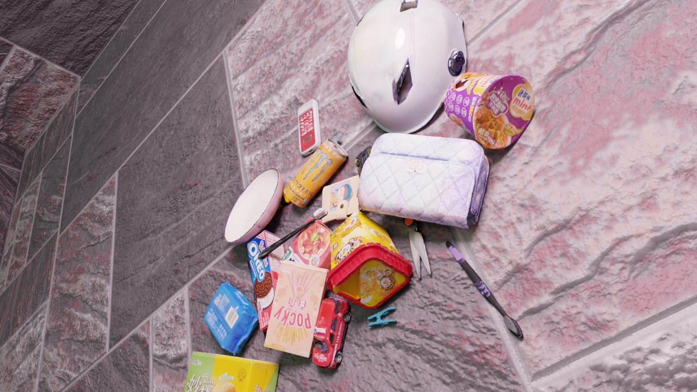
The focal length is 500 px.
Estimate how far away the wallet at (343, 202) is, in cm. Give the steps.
Edge pixels: (358, 175), (323, 222)
True span parallel to the image plane ≈ 11.3 cm
Span in pixels = √((358 - 323)² + (222 - 175)²) = 59 px
Distance from the camera = focal length · true span / span in pixels = 500 · 11.3 / 59 = 95.8 cm
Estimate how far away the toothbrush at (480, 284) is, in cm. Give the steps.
Edge pixels: (447, 241), (522, 338)
True span parallel to the image plane ≈ 17.6 cm
Span in pixels = √((522 - 447)² + (338 - 241)²) = 123 px
Distance from the camera = focal length · true span / span in pixels = 500 · 17.6 / 123 = 71.5 cm
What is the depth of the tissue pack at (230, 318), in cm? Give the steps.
Edge pixels: (244, 295), (216, 340)
True span parallel to the image plane ≈ 11.1 cm
Span in pixels = √((244 - 216)² + (340 - 295)²) = 53 px
Distance from the camera = focal length · true span / span in pixels = 500 · 11.1 / 53 = 104.7 cm
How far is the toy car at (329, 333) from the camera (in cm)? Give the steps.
Edge pixels: (339, 297), (323, 368)
True span parallel to the image plane ≈ 12.4 cm
Span in pixels = √((339 - 323)² + (368 - 297)²) = 73 px
Distance from the camera = focal length · true span / span in pixels = 500 · 12.4 / 73 = 84.9 cm
